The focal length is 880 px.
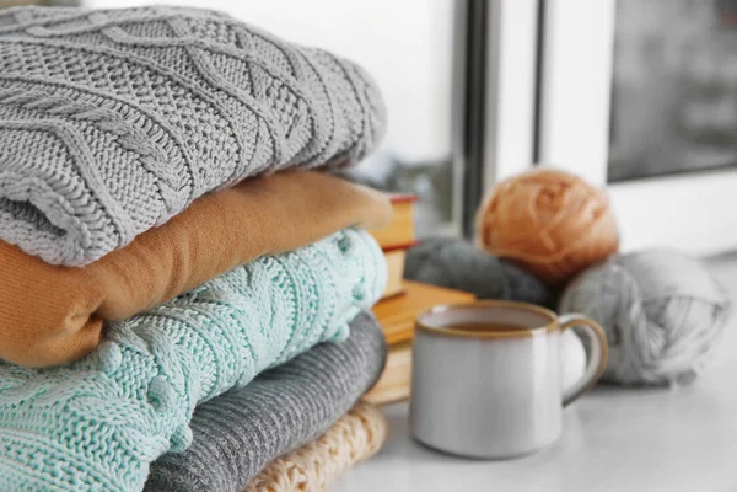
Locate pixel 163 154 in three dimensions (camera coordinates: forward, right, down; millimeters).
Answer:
(317, -73, -33)

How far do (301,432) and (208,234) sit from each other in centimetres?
10

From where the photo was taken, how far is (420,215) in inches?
33.6

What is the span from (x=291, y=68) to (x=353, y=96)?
0.14 ft

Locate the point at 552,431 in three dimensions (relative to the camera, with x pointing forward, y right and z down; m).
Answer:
(0.48, 0.10, 0.10)

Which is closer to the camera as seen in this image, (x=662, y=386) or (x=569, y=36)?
(x=662, y=386)

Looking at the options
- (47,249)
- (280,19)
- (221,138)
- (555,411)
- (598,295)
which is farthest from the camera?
(280,19)

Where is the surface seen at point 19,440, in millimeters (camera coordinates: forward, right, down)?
(294, -116, 65)

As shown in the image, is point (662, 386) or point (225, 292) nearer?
point (225, 292)

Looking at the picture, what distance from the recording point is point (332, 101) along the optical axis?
1.33ft

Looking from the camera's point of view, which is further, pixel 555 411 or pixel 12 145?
pixel 555 411

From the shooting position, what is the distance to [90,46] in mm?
349

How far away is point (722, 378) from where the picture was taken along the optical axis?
2.01 ft

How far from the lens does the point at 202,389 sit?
0.35 meters

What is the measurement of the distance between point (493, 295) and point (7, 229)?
42 cm

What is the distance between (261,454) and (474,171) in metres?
0.57

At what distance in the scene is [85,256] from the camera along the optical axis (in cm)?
29

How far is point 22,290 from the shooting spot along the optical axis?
0.29 metres

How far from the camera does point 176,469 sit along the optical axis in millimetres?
328

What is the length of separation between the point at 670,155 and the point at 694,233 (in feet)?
0.30

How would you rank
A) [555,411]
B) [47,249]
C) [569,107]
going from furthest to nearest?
[569,107]
[555,411]
[47,249]

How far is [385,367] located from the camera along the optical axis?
0.49 meters

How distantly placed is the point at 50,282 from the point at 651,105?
80cm
